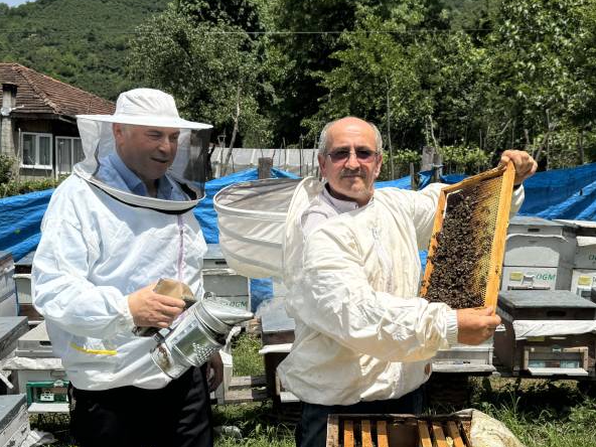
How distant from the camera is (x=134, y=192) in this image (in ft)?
8.28

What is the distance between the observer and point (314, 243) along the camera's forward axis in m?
2.12

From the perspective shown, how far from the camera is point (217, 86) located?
21598 mm

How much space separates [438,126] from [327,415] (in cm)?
1834

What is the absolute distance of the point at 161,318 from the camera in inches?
84.2

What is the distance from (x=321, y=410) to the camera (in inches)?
91.9

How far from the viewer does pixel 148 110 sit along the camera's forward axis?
253 cm

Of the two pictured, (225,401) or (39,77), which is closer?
(225,401)

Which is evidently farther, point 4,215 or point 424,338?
point 4,215

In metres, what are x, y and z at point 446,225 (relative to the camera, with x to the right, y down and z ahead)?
(0.52, 0.01, 2.52)

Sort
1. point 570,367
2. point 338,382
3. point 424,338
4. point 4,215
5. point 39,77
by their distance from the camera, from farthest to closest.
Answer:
point 39,77, point 4,215, point 570,367, point 338,382, point 424,338

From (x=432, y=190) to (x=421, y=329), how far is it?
0.94 metres

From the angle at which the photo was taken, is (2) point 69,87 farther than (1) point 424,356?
Yes

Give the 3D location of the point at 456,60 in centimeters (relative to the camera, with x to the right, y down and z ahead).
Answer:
(363, -370, 1668)

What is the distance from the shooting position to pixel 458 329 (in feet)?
6.43

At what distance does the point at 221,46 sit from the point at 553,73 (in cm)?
1262

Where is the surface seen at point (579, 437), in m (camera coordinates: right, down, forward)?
(1.82, 1.38, 4.53)

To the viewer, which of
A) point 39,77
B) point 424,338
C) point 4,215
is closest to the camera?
point 424,338

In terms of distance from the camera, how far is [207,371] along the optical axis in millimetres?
2703

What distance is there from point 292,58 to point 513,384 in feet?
80.9

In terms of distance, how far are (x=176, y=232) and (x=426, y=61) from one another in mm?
15851

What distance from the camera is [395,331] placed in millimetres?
1941

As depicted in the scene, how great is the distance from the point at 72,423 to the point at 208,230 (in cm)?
578
